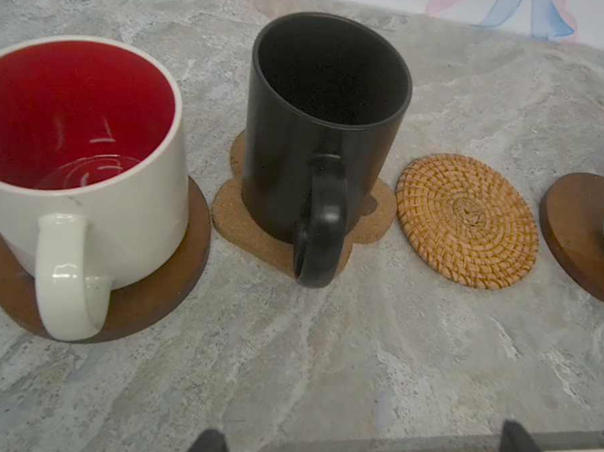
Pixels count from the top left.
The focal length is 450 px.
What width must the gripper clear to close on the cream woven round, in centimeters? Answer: 10.6 cm
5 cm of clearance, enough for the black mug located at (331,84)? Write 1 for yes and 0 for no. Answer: 0
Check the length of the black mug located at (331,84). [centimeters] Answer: 12.1 cm
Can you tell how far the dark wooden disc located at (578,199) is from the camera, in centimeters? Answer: 35.0 cm
